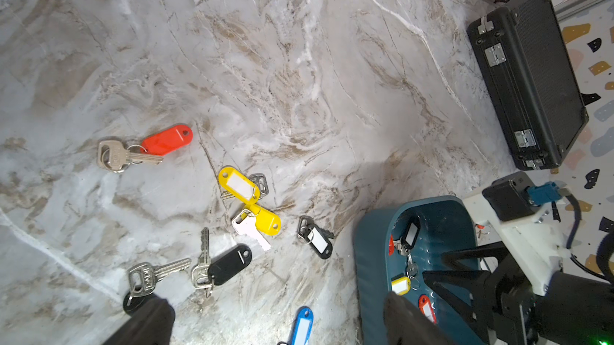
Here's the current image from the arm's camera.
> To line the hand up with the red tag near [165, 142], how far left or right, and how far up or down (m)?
left by 0.107 m, up by 0.002 m
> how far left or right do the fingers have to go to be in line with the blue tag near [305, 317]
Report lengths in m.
right by 0.031 m
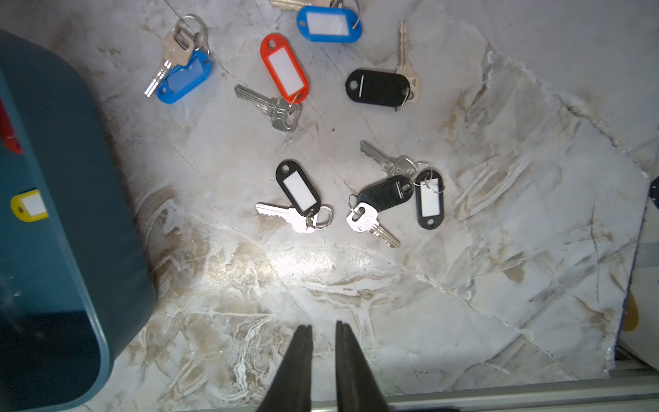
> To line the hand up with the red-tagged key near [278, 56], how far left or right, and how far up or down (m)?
left by 0.036 m, up by 0.103 m
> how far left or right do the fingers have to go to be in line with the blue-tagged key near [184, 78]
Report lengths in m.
left by 0.106 m
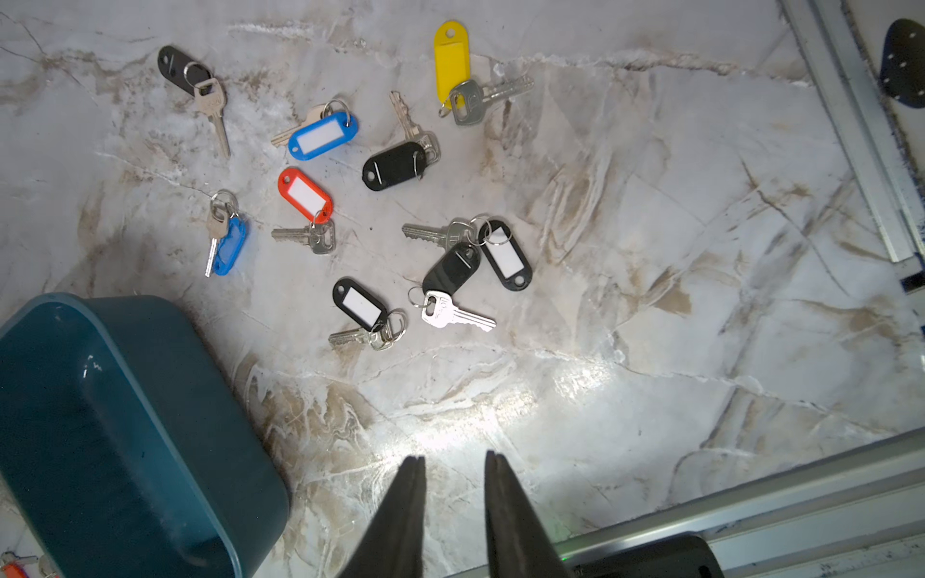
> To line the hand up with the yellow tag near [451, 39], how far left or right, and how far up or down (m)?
left by 0.005 m, up by 0.128 m
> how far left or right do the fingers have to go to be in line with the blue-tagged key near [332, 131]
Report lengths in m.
left by 0.086 m
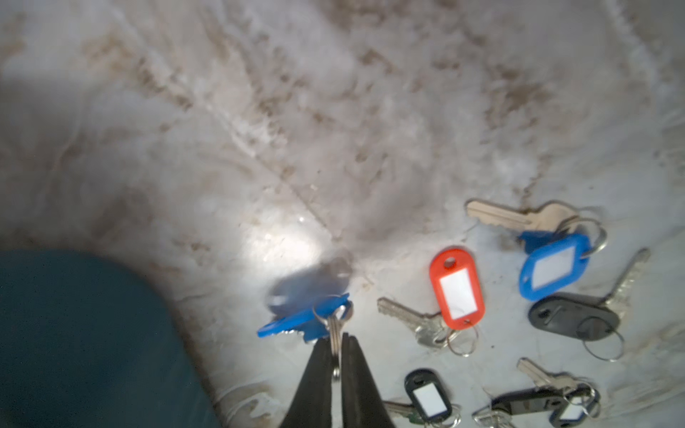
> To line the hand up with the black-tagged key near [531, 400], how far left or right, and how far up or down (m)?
right by 0.131 m, down by 0.091 m
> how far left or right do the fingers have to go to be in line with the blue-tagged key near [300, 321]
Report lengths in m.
left by 0.019 m
